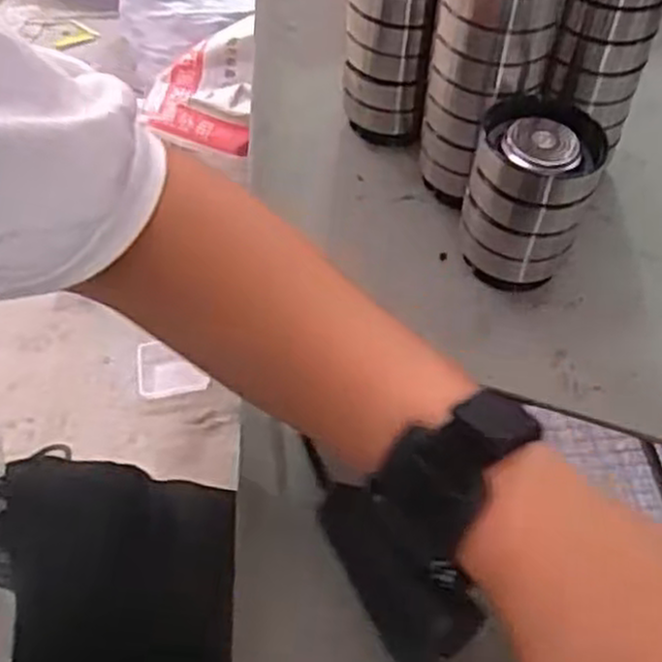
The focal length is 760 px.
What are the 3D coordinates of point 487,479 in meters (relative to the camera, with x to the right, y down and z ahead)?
(0.051, 0.047, 0.251)

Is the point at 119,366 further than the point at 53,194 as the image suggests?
Yes

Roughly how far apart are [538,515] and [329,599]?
0.389ft

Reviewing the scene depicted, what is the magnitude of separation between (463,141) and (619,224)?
0.12 m

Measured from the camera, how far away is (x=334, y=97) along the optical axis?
20.51 inches

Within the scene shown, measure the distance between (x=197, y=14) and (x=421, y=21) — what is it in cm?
125.8

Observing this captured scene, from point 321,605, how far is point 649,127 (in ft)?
1.33

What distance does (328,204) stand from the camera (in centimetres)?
47.9

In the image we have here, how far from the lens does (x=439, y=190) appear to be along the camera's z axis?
1.538 ft

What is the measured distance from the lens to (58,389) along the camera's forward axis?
3.830ft

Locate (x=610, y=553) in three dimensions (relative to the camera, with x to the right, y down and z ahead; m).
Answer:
(0.087, 0.068, 0.239)

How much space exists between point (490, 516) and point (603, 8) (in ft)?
0.90

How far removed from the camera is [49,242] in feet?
0.85

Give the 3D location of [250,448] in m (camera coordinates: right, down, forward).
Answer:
(-0.034, 0.050, 0.361)

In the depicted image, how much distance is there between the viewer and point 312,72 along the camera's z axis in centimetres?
53.7

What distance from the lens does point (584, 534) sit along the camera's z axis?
241 mm

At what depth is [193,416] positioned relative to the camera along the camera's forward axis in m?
1.18

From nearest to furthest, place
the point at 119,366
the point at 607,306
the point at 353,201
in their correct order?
the point at 607,306 < the point at 353,201 < the point at 119,366

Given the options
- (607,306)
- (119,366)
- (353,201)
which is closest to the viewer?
(607,306)

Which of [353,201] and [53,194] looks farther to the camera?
[353,201]

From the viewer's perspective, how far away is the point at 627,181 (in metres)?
0.49
